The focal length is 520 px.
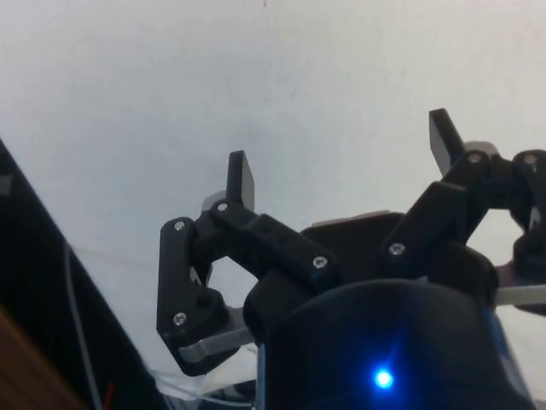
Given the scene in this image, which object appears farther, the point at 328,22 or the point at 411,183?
the point at 411,183

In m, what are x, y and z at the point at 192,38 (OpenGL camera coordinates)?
(-0.071, 0.153, -0.451)

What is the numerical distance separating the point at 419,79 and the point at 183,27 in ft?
0.696

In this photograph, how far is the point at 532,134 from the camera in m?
0.505

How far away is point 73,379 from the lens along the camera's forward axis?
41.34 inches

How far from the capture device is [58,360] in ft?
3.284

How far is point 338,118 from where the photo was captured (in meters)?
0.501

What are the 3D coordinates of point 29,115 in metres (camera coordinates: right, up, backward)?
(-0.243, 0.098, -0.518)

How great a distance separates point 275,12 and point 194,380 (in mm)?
638

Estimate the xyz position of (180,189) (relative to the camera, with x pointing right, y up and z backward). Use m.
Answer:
(-0.105, 0.028, -0.576)

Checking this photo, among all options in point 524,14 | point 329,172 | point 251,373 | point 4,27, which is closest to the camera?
point 524,14

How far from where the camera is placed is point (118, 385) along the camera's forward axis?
1.136 m

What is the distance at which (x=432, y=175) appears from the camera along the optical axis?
0.546 m

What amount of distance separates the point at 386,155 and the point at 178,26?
0.235 meters

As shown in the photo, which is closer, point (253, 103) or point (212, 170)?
point (253, 103)

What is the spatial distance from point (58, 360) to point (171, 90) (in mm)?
719

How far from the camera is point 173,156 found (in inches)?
21.42

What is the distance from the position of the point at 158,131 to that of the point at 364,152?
0.210 m

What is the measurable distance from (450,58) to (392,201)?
17.2 centimetres

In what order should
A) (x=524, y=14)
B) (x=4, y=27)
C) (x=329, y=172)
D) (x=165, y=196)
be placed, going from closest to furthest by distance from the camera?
1. (x=524, y=14)
2. (x=4, y=27)
3. (x=329, y=172)
4. (x=165, y=196)

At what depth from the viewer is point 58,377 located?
3.186 ft

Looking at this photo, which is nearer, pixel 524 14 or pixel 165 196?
pixel 524 14

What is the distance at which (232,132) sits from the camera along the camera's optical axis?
518mm
